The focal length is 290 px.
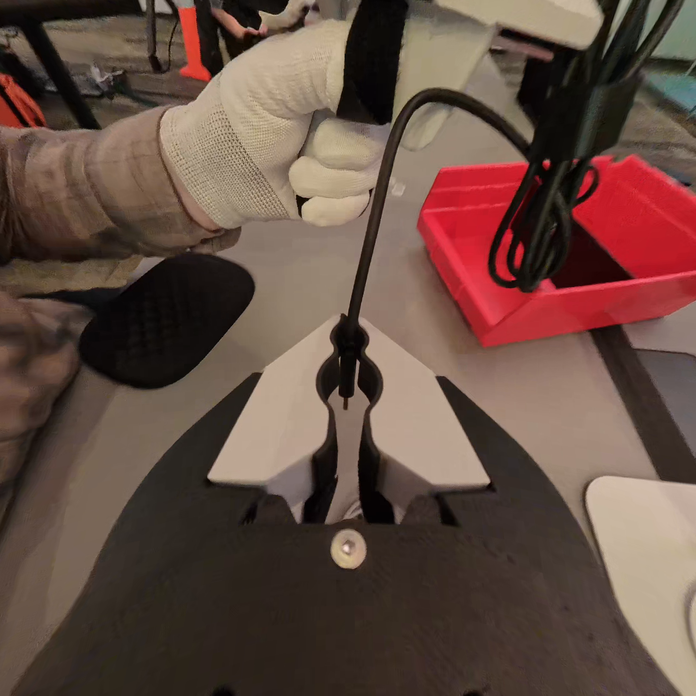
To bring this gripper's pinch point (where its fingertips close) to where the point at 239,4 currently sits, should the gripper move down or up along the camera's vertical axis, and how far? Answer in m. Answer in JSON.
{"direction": "up", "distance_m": 0.173}

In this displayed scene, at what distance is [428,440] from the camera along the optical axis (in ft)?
0.241

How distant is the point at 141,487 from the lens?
6.2cm

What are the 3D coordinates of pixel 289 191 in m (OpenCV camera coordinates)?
(-0.038, -0.102, 0.190)

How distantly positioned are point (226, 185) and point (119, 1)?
1.425ft

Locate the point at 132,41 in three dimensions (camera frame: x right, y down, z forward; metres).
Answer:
(-2.243, -3.186, 3.039)

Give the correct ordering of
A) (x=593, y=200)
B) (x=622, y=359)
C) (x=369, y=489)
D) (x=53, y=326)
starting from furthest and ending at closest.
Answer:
(x=593, y=200), (x=622, y=359), (x=53, y=326), (x=369, y=489)

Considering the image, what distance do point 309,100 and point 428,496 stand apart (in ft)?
0.553

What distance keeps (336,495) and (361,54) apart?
276 mm

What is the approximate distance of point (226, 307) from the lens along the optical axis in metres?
0.333

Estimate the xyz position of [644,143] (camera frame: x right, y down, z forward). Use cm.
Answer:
(238.9, -164.5, 235.1)

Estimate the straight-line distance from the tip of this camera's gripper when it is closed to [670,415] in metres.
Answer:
0.377

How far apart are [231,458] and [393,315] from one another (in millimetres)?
308

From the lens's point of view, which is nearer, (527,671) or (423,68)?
(527,671)

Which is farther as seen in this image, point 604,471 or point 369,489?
point 604,471

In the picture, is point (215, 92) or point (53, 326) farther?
point (53, 326)

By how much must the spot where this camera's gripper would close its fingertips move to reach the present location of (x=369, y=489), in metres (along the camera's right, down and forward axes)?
(0.019, 0.136, 0.097)

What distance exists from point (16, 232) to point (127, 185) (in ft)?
0.460

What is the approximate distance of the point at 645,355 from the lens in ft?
1.126

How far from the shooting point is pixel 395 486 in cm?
6.9

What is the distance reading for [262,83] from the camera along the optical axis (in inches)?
5.41

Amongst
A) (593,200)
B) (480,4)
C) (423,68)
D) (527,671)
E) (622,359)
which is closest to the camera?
(527,671)

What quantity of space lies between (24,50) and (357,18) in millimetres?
4255

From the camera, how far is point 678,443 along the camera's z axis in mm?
287

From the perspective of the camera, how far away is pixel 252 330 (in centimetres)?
33.5

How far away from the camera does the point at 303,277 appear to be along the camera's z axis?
384 mm

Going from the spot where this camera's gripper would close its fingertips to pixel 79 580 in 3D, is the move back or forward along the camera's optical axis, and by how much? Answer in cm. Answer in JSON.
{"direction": "forward", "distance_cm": 5.9}
